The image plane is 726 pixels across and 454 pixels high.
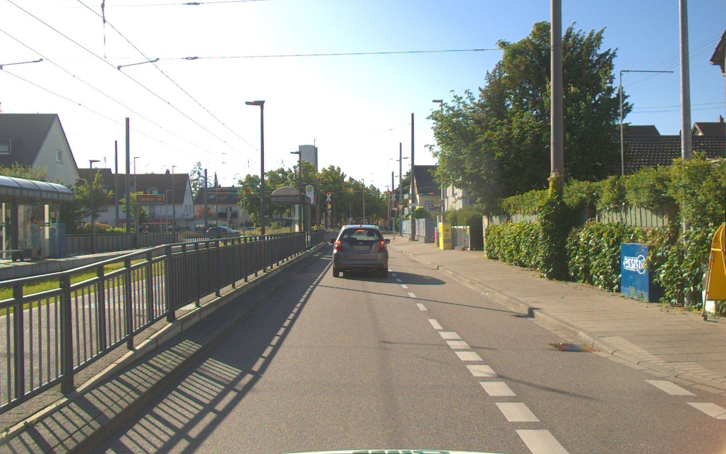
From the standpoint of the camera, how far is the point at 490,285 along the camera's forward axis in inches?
579

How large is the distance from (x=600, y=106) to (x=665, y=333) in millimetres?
16088

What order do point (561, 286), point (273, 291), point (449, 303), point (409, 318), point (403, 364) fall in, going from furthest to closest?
point (561, 286) > point (273, 291) > point (449, 303) > point (409, 318) > point (403, 364)

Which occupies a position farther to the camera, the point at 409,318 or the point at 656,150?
the point at 656,150

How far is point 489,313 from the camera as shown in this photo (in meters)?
10.8

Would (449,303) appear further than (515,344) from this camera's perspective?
Yes

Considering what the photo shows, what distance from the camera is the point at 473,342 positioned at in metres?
8.07

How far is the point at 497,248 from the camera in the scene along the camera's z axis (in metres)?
22.9

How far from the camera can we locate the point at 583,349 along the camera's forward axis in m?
7.68

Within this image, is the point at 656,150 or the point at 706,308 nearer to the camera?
the point at 706,308

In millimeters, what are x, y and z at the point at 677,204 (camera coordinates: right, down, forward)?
(5447, -311, 10785)

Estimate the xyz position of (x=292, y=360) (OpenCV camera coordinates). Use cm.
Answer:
(-86, 148, 690)

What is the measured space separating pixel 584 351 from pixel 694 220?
12.3 feet

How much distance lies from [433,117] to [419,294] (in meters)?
15.5

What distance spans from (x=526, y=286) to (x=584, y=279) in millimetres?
1470

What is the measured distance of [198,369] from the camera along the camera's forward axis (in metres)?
6.51

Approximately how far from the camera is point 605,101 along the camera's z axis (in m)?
22.3

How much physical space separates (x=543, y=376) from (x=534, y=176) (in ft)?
60.7

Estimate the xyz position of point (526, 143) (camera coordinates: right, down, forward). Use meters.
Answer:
(5.95, -2.87, 23.08)

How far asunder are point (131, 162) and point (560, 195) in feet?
155

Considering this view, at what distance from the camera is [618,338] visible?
7.93 meters

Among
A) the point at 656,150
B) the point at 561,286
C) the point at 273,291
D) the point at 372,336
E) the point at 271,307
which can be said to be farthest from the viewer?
the point at 656,150

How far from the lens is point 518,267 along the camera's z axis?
64.6ft
